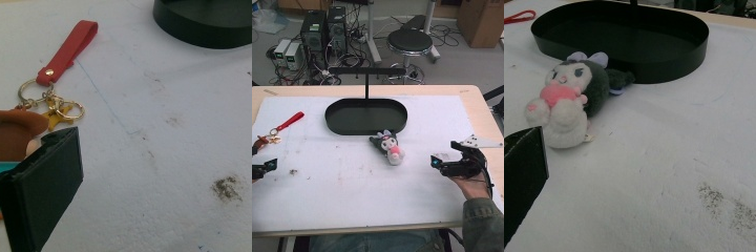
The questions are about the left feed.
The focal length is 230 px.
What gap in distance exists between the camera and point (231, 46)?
28.1cm

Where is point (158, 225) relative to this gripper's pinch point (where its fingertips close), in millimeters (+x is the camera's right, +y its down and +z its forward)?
(-5, 59, 39)

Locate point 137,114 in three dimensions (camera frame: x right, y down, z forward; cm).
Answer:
(1.2, -1.1, 21.1)

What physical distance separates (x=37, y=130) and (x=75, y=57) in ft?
0.363

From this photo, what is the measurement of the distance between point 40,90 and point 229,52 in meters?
0.230

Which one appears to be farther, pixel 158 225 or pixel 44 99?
pixel 44 99

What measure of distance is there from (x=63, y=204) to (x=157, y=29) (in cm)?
28.3

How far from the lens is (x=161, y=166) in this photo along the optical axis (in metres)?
0.177

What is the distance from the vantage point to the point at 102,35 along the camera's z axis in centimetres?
29.0

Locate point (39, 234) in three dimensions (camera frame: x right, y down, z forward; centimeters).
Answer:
(-2.4, 3.1, 6.8)

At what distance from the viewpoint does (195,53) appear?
0.275m

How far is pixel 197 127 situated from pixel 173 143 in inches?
1.17

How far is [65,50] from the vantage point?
0.822ft

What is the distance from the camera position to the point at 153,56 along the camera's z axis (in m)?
0.267

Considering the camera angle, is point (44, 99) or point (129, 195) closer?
point (129, 195)

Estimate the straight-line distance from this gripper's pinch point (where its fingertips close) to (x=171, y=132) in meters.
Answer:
0.088

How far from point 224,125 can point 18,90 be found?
19.2cm

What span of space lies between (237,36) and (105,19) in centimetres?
17.6

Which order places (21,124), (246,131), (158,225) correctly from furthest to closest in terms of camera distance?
1. (246,131)
2. (21,124)
3. (158,225)

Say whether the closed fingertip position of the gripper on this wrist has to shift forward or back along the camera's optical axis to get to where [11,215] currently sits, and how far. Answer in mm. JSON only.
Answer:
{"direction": "back", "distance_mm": 47}

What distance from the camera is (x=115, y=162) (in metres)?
0.179

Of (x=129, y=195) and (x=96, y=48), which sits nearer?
(x=129, y=195)

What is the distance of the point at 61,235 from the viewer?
0.483ft

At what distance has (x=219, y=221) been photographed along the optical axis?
0.151 metres

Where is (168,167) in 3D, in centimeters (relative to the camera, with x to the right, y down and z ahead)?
(3.4, 3.3, 17.7)

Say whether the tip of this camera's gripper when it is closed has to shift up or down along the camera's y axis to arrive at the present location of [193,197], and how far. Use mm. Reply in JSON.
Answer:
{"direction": "down", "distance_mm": 45}

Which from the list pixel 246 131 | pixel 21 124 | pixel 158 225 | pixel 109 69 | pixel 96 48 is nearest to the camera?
pixel 158 225
